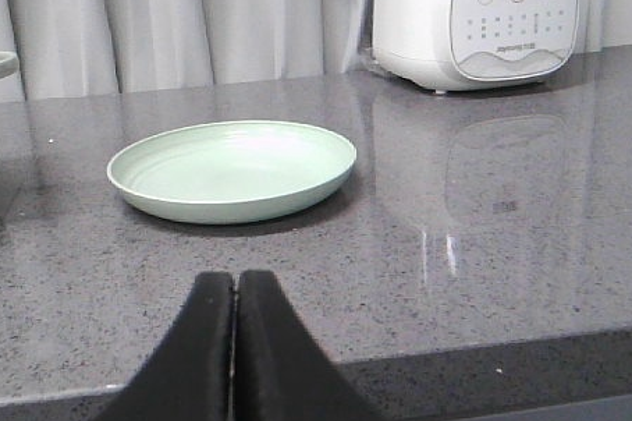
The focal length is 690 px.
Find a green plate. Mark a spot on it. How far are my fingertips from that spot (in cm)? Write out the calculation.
Where the fingertips would meet: pixel (238, 324), depth ≈ 12.0 cm
Green plate: pixel (238, 170), depth ≈ 59.3 cm
Forward = object depth - fingertip depth = 59.3 - 12.0 = 47.3 cm
Right of the fingertips ≈ 0.1 cm
Down from the fingertips ≈ -1.4 cm
Straight-line distance = √(forward² + right² + down²) = √(47.3² + 0.1² + (-1.4)²) = 47.3 cm
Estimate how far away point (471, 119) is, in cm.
71.4
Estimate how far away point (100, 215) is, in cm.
53.8
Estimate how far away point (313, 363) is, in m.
0.087
